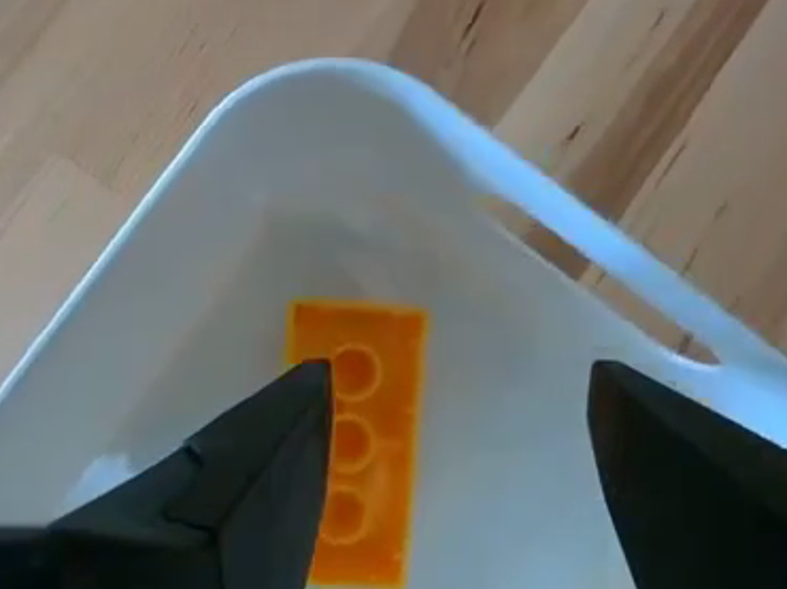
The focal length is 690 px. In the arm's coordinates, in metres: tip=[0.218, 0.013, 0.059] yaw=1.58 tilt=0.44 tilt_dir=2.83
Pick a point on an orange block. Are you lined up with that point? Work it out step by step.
Orange block: at (364, 334)
Where the gripper would land: (426, 375)
Gap right in the image ≈ -0.014 m
Gap up in the image ≈ 0.009 m
Image right, in the arm's axes = (cos(yaw), sin(yaw)) = (cos(1.58), sin(1.58)) = (-0.009, 1.000)
Image up, in the arm's axes = (-sin(yaw), cos(yaw)) = (-1.000, -0.009)
Move = gap right × image right + gap up × image up = -0.014 × (-0.009, 1.000) + 0.009 × (-1.000, -0.009) = (-0.009, -0.014) m
Goal = tip + move = (0.218, 0.013) + (-0.009, -0.014) = (0.209, -0.001) m
Distance to move = √((-0.009)² + (-0.014)²) = 0.017 m
Lined up (within 0.02 m)? 0.017 < 0.02, so yes
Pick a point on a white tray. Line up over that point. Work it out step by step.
White tray: at (315, 196)
Where the gripper would land: (426, 375)
Gap right in the image ≈ -0.025 m
Gap up in the image ≈ 0.046 m
Image right, in the arm's axes = (cos(yaw), sin(yaw)) = (cos(1.58), sin(1.58)) = (-0.009, 1.000)
Image up, in the arm's axes = (-sin(yaw), cos(yaw)) = (-1.000, -0.009)
Move = gap right × image right + gap up × image up = -0.025 × (-0.009, 1.000) + 0.046 × (-1.000, -0.009) = (-0.046, -0.025) m
Goal = tip + move = (0.218, 0.013) + (-0.046, -0.025) = (0.172, -0.012) m
Distance to move = √((-0.046)² + (-0.025)²) = 0.052 m
Lined up before moving (within 0.02 m)? 0.052 ≥ 0.02, so no
